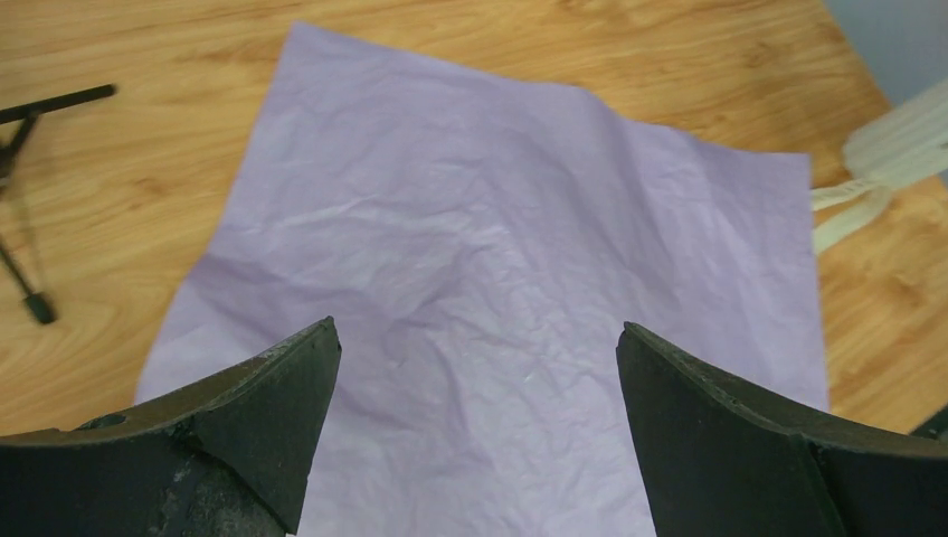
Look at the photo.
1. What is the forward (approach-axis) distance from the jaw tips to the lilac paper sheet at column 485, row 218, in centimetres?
22.3 cm
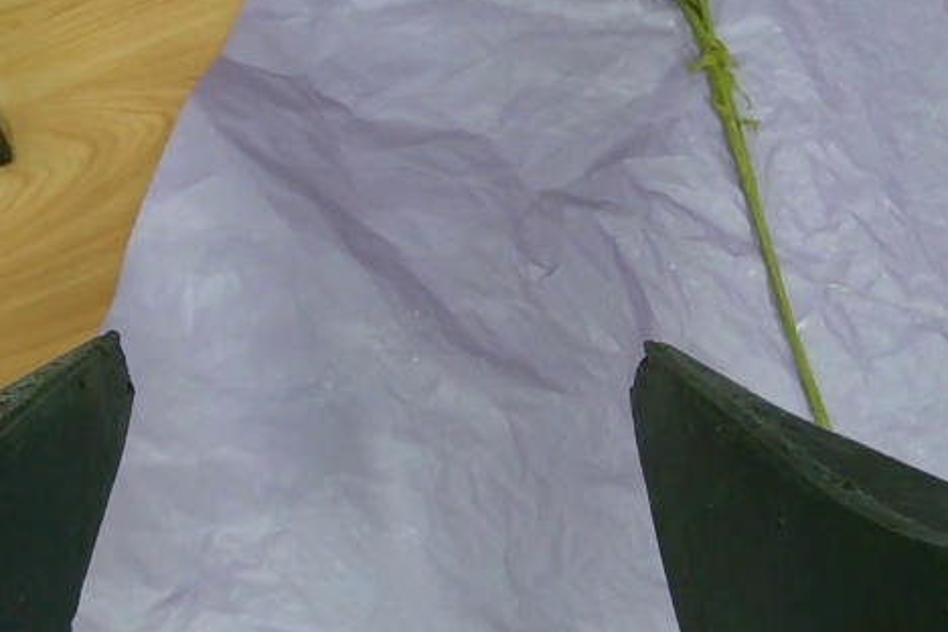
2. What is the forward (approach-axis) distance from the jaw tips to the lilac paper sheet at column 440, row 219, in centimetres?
15.1 cm
